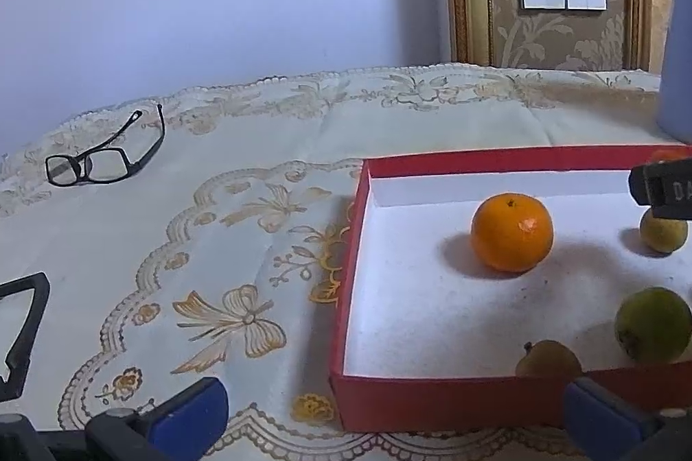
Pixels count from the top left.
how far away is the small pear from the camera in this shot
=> 18.6 cm
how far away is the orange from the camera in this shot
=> 25.4 cm
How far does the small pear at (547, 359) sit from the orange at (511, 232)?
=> 8.5 cm
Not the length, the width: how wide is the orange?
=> 4.5 cm
